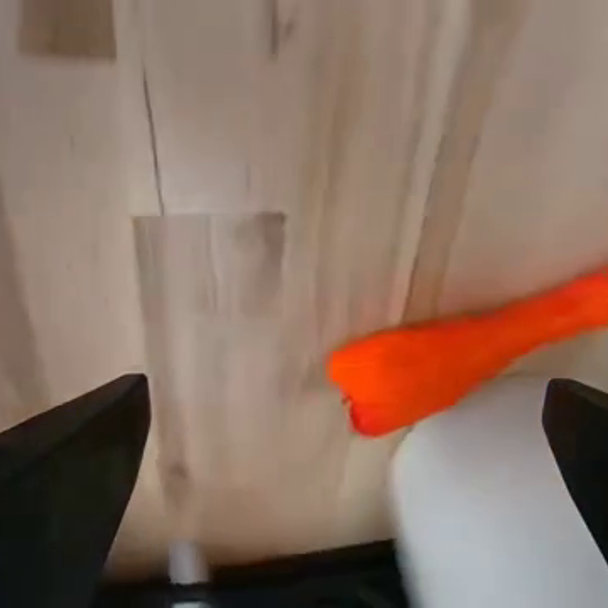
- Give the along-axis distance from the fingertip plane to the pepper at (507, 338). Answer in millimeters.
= 86
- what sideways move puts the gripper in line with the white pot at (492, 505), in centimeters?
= 5.3 to the right
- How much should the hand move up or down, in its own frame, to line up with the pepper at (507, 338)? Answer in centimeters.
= 2.2 down
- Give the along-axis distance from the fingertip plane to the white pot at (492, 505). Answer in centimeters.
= 5.7
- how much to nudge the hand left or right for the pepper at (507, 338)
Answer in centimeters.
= 6.1 to the right
